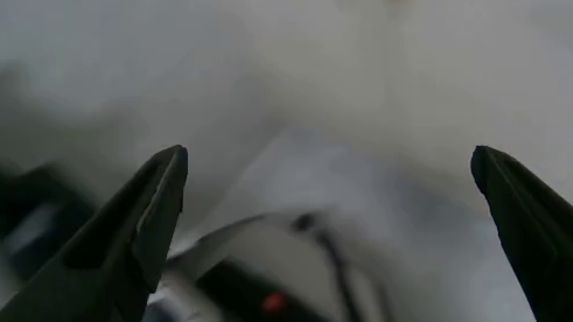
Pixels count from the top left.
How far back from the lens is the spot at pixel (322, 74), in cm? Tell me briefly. From the lens, the spot at pixel (322, 74) is about 65.9 cm away.
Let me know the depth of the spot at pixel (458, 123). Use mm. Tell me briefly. Seen from the camera, the spot at pixel (458, 123) lies at a depth of 502 mm.
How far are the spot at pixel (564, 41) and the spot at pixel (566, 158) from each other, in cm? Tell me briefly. Between the spot at pixel (564, 41) and the spot at pixel (566, 158), the distance is 15.4 cm.
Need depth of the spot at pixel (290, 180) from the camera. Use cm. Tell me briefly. The z-distance from the camera to the spot at pixel (290, 180) is 101.4 cm.
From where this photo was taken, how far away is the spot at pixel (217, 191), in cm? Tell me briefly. In this image, the depth of the spot at pixel (217, 191) is roughly 110.4 cm.
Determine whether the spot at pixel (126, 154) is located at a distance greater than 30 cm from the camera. Yep
